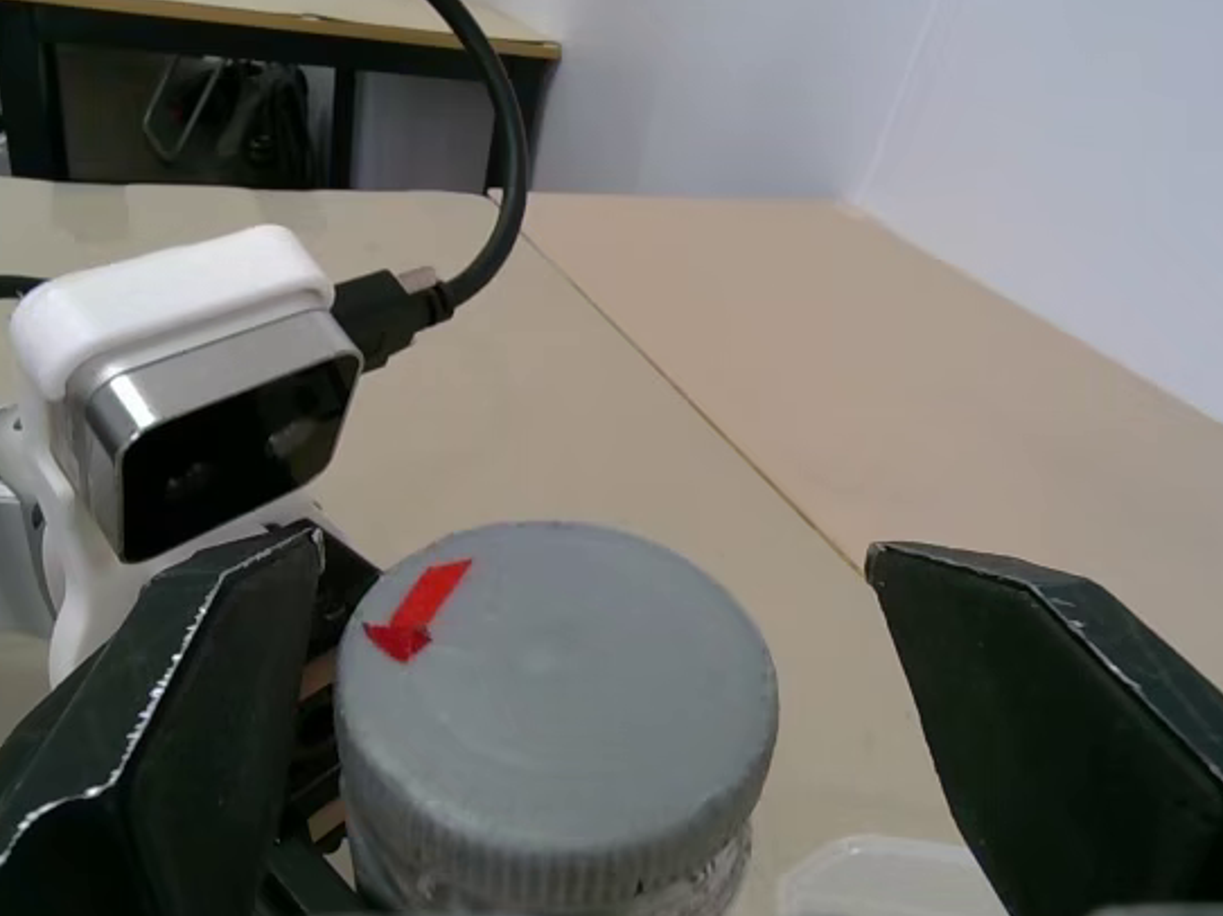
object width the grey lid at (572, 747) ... 4.3 centimetres
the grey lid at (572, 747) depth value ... 8.0 centimetres
